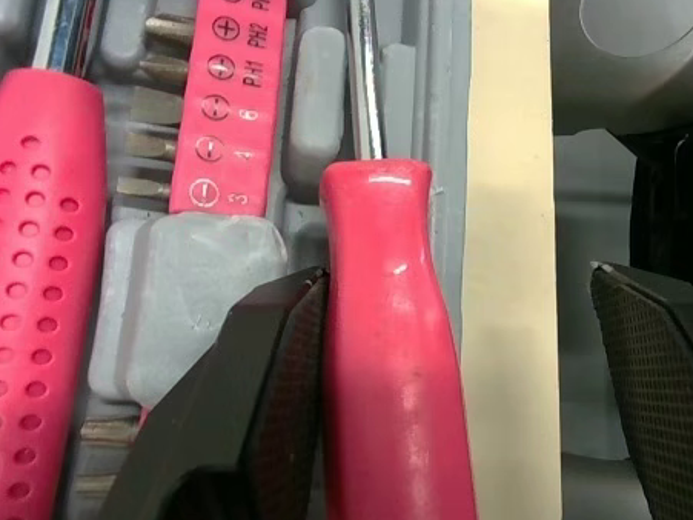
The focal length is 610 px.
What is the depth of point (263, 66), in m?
0.11
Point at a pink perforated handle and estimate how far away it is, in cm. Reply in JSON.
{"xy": [398, 474], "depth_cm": 8.0}
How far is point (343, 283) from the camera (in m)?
0.09
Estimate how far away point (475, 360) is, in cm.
12.3
